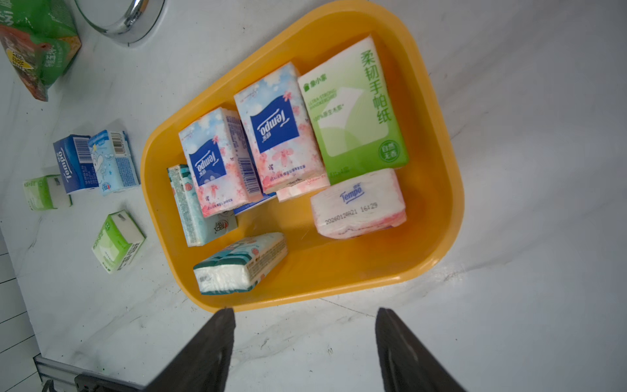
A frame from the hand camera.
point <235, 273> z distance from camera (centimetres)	17.1
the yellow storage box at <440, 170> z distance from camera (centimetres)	12.7
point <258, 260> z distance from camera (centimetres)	18.6
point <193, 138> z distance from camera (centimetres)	18.4
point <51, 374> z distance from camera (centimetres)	51.0
